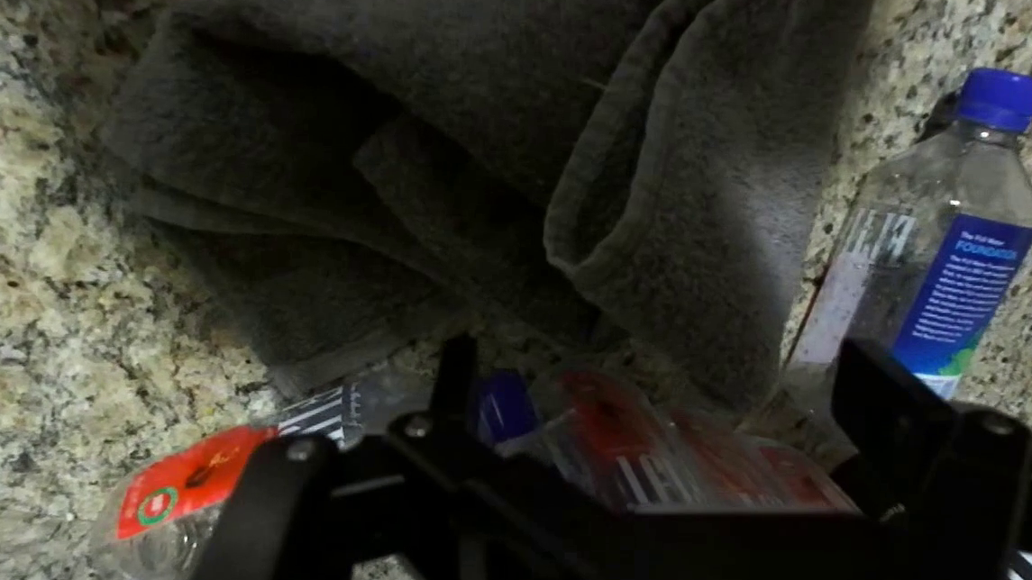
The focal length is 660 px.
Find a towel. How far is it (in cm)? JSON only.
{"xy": [419, 146], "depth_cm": 22.7}
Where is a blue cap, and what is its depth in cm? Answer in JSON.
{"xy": [1000, 101], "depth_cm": 27.7}
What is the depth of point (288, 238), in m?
0.27
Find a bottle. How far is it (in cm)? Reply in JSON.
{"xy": [940, 229], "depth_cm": 28.1}
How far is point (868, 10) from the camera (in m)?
0.24
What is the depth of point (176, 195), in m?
0.23
